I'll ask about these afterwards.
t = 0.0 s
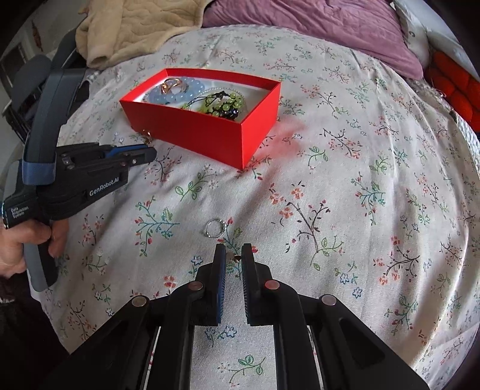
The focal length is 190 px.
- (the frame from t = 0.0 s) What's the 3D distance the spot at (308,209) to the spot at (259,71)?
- 26.8 cm
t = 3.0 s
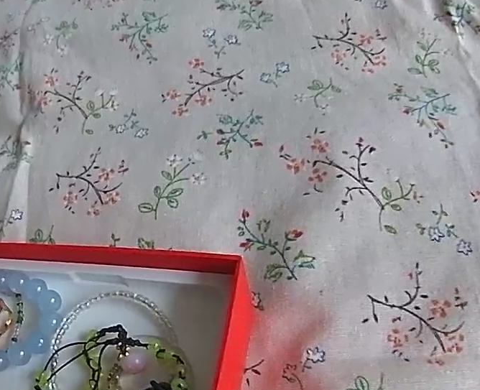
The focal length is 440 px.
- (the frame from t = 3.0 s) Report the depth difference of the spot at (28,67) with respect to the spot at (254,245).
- 9.6 cm
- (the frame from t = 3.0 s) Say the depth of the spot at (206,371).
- 16.9 cm
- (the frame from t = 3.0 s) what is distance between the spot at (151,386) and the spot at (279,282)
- 9.3 cm
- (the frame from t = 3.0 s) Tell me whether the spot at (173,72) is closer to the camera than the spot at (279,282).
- no
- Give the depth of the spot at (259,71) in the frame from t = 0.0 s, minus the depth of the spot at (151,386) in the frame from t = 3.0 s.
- 10.9 cm
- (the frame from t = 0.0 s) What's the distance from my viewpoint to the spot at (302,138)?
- 18.8 cm
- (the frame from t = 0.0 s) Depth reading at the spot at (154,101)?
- 18.9 cm
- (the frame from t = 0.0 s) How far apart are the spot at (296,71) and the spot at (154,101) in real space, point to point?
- 24.7 cm
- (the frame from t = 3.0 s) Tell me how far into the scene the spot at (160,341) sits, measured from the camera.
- 18.4 cm
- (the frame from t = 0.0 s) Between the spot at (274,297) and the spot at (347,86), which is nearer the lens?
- the spot at (274,297)
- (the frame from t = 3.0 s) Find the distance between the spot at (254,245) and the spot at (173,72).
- 15.4 cm
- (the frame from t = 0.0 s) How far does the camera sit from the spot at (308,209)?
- 15.0 cm
